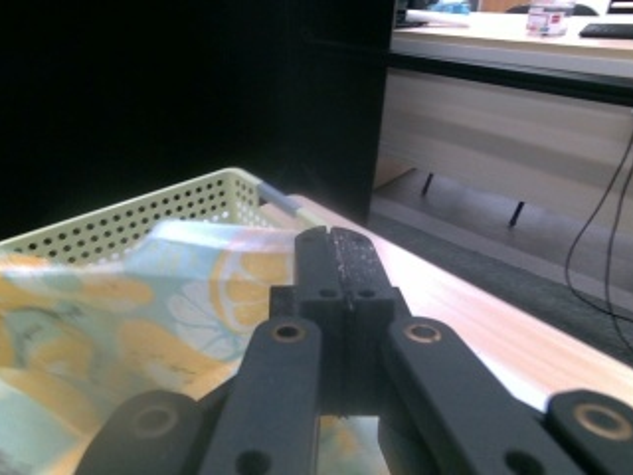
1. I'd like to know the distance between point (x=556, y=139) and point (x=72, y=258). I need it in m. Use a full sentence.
The real-world distance between point (x=556, y=139) and point (x=72, y=258) is approximately 1.330 m.
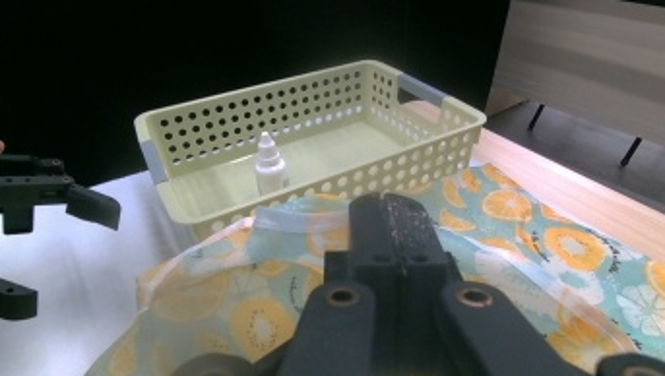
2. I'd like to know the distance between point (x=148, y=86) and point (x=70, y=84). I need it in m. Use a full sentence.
The real-world distance between point (x=148, y=86) and point (x=70, y=84) is approximately 0.132 m.
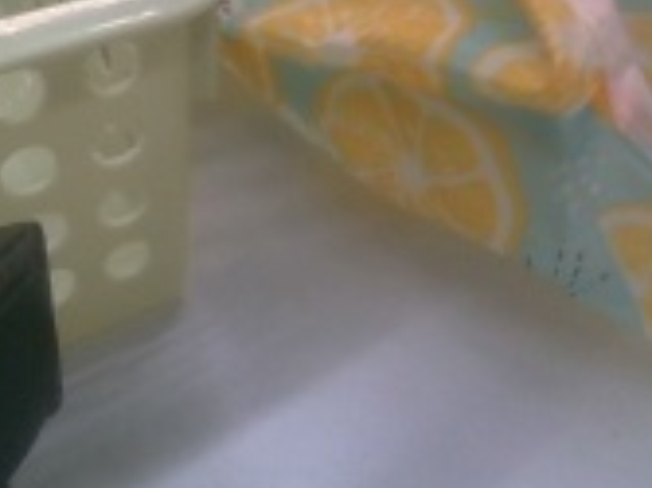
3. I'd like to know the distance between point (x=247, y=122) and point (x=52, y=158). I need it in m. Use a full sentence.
The real-world distance between point (x=247, y=122) and point (x=52, y=158) is approximately 0.101 m.
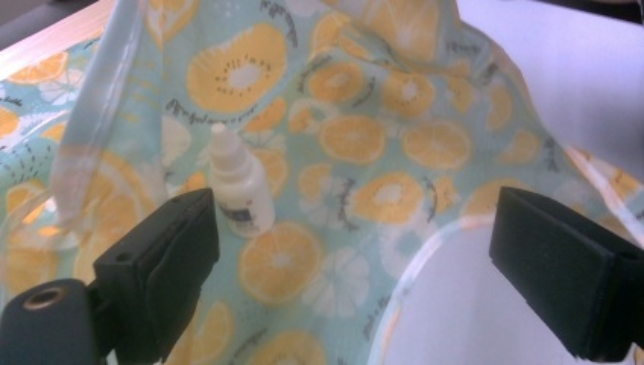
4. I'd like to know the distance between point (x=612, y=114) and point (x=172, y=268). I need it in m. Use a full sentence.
The real-world distance between point (x=612, y=114) and point (x=172, y=268) is approximately 0.359 m.
